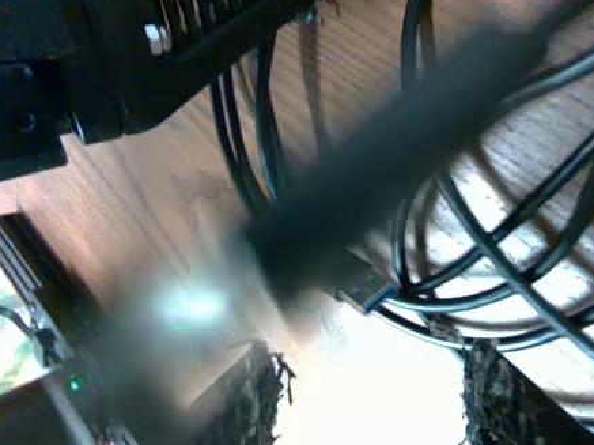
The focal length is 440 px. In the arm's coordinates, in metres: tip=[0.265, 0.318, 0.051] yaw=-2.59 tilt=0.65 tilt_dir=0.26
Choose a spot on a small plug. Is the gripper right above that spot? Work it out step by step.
Small plug: pixel (364, 293)
Spot straight below the gripper: (469, 297)
Error right in the image ≈ -0.040 m
Error up in the image ≈ -0.010 m
Image right, in the arm's axes = (cos(yaw), sin(yaw)) = (cos(-2.59), sin(-2.59)) = (-0.852, -0.524)
Image up, in the arm's axes = (-sin(yaw), cos(yaw)) = (0.524, -0.852)
Move = error right × image right + error up × image up = -0.040 × (-0.852, -0.524) + (-0.010) × (0.524, -0.852) = (0.029, 0.029) m
New position = tip + move = (0.265, 0.318) + (0.029, 0.029) = (0.294, 0.347) m
Distance to move = √(0.029² + 0.029²) = 0.041 m
Lined up (within 0.02 m)? 0.041 ≥ 0.02, so no
